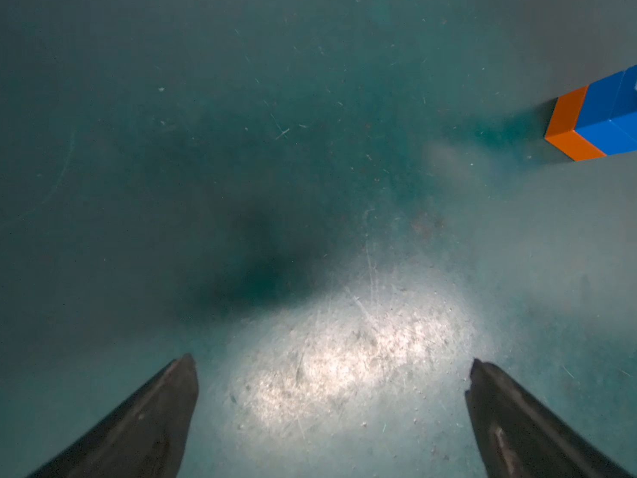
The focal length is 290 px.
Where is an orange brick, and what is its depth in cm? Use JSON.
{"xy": [562, 135], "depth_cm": 18.1}
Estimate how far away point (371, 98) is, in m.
0.162
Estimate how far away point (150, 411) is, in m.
0.074
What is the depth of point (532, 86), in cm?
18.8
